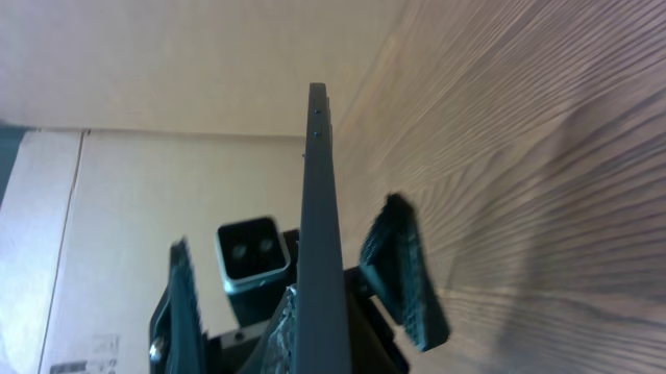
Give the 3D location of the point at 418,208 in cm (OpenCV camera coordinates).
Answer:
(11.5, 2.9, 45.7)

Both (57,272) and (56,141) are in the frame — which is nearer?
(57,272)

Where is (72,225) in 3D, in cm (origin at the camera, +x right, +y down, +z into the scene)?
(-61.3, 9.1, 78.6)

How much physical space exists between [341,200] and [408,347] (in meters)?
0.42

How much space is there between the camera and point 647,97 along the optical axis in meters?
0.19

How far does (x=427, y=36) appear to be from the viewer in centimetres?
41.4

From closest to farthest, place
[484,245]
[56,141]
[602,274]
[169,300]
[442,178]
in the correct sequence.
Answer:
[169,300]
[602,274]
[484,245]
[442,178]
[56,141]

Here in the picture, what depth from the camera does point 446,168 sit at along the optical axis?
387mm

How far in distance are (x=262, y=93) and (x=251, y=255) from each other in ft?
1.72

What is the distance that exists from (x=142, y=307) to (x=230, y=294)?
0.72m

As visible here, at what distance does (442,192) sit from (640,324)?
21.9cm

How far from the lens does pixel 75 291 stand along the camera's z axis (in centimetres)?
75.7

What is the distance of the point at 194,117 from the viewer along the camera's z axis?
76.9cm

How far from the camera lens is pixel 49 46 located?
0.52 metres

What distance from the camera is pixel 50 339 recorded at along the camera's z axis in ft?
2.38

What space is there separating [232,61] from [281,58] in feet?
0.28

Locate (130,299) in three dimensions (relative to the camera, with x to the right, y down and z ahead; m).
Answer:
(-0.472, 0.263, 0.783)

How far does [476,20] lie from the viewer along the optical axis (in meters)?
0.32

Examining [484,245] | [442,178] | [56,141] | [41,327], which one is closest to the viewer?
[484,245]

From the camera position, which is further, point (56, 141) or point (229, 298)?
point (56, 141)

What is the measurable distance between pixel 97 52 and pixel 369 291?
58.8 centimetres

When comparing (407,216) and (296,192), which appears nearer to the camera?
(407,216)

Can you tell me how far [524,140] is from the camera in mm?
272
